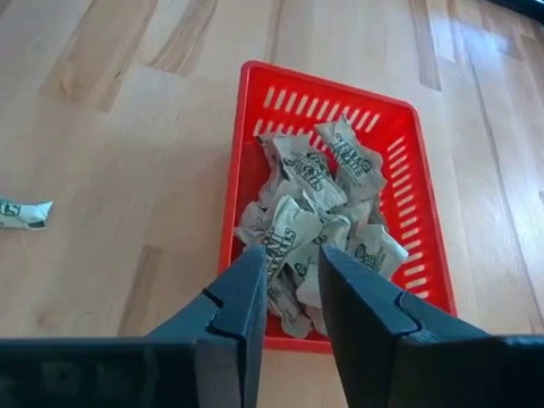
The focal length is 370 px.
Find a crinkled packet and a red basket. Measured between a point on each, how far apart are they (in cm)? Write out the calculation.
Crinkled packet: at (359, 176), depth: about 22.3 cm
Red basket: at (288, 100), depth: about 22.3 cm
Difference in the image plane: about 6.3 cm
Depth difference = 22.3 - 22.3 = 0.0 cm
Straight-line distance = sqrt(difference in the image plane^2 + depth difference^2) = sqrt(6.3^2 + 0.0^2) = 6.3 cm
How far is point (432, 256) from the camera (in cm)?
18.8
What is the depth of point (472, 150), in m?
0.316
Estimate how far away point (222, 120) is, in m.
0.253
